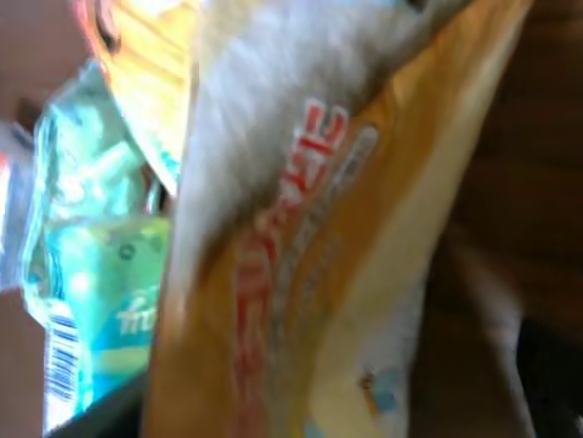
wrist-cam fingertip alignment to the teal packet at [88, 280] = Left 7.5cm, up 0.8cm
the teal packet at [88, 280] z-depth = 11.1cm
